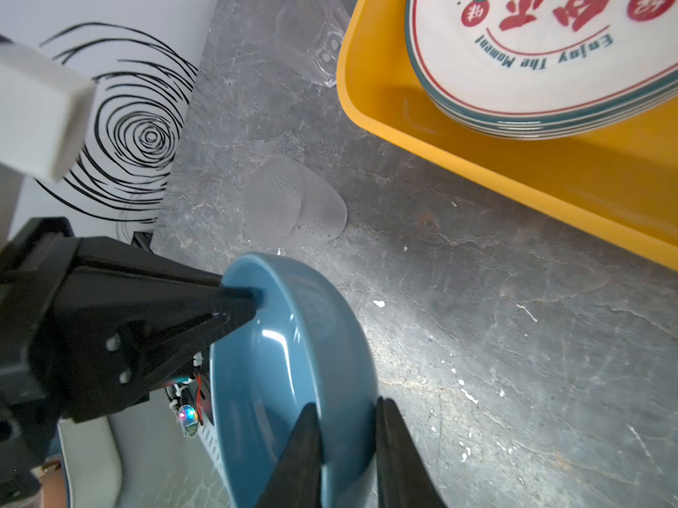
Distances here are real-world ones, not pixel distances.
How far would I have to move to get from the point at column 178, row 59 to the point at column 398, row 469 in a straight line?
Approximately 663mm

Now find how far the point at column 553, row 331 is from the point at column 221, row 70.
Approximately 520mm

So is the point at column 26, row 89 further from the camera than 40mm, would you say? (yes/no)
Yes

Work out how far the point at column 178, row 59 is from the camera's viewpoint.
Approximately 519mm

